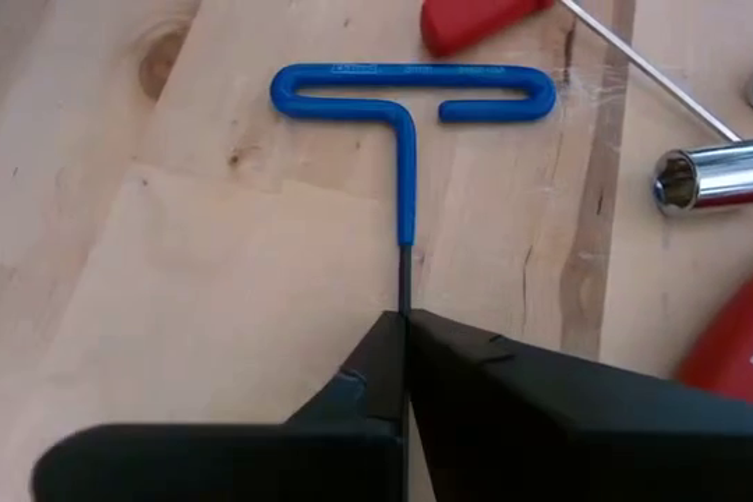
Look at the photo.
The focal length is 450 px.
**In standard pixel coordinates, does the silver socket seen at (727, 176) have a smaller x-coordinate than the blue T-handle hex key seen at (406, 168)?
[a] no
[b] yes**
a

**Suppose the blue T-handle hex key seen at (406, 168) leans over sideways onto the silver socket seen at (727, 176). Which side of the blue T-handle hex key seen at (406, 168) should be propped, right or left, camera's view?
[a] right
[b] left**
a

